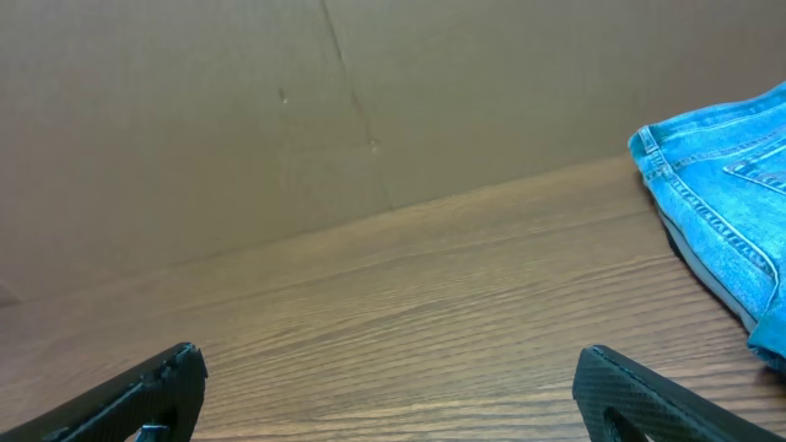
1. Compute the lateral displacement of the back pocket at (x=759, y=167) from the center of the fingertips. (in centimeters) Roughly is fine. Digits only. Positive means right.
34
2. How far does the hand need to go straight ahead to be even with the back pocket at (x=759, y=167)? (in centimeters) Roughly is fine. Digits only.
28
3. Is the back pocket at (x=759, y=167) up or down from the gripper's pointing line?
down
